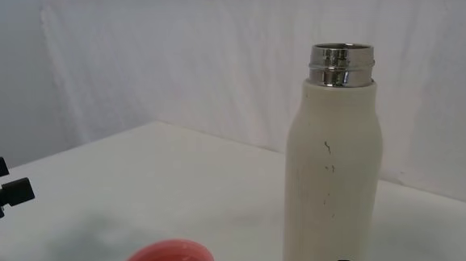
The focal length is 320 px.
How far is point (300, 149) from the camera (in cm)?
20.0
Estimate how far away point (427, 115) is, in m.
0.447
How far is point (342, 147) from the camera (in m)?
0.191
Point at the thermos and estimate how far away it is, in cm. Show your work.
Location: (331, 213)
Opposite edges: (284, 184), (375, 190)
Apparent span = sqrt((375 - 284)^2 + (190 - 184)^2) = 91 px
True span: about 6.0 cm
Depth = focal length * true span / apparent span = 320 * 6.0 / 91 = 21.1 cm
